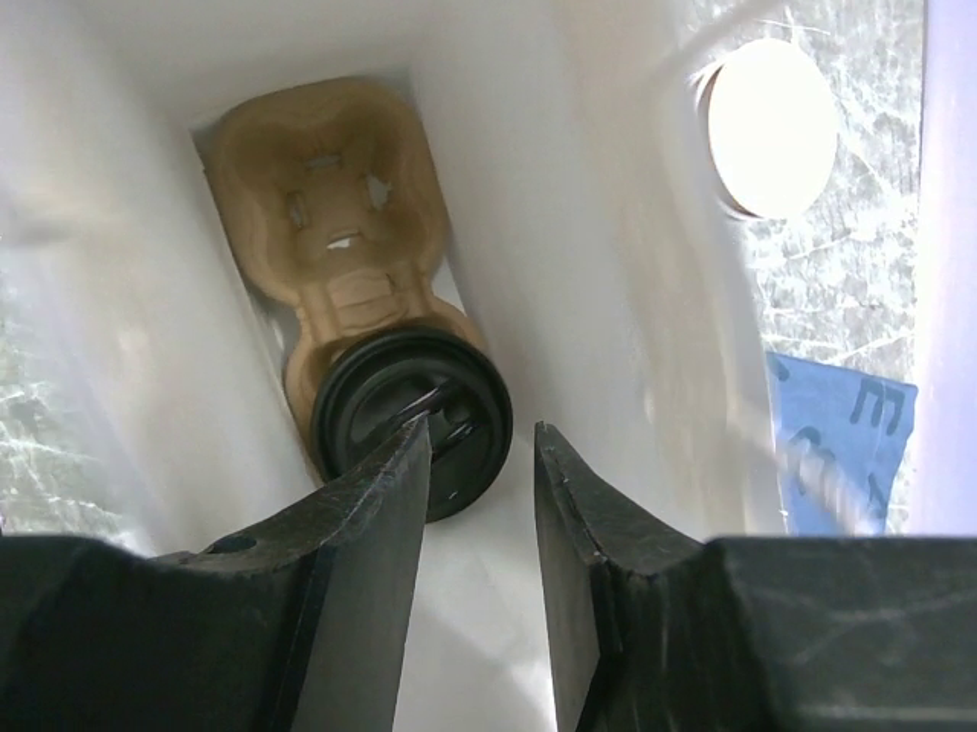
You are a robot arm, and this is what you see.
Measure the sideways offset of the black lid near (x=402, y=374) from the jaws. 3.5 centimetres left.
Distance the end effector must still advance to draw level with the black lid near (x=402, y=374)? 7.2 centimetres.
